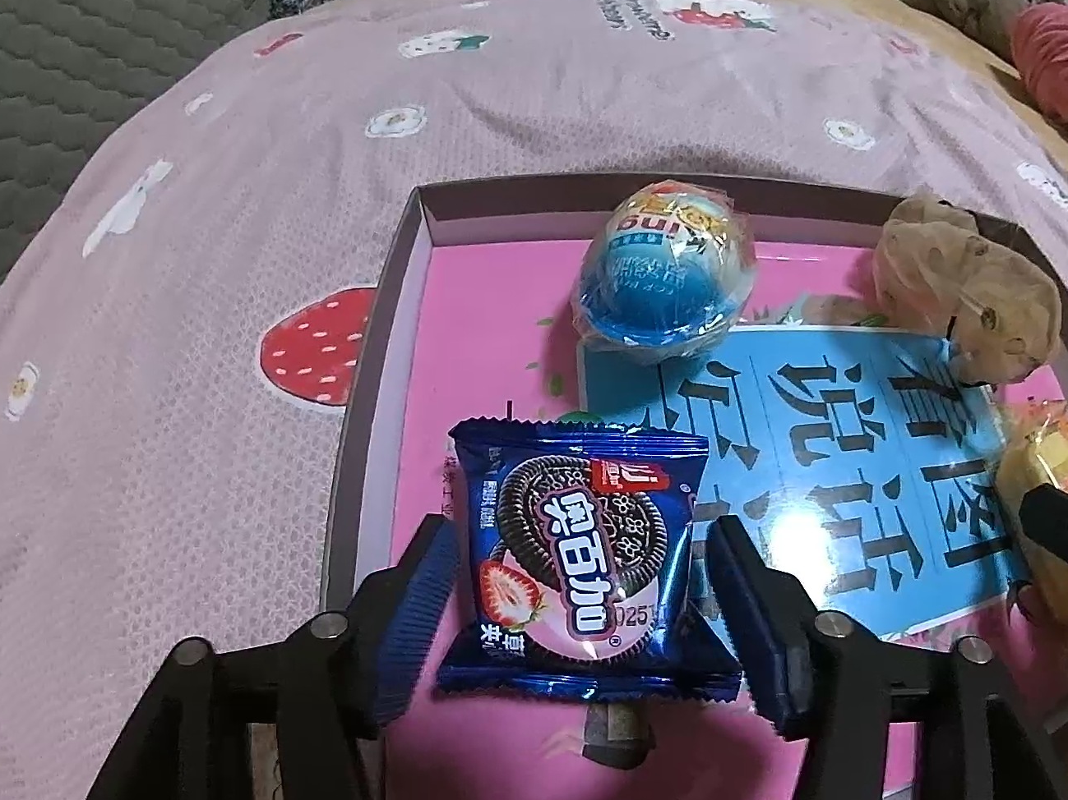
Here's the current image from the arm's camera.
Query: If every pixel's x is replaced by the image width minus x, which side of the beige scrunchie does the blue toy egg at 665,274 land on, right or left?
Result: right
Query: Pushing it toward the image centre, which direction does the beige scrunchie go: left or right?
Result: left
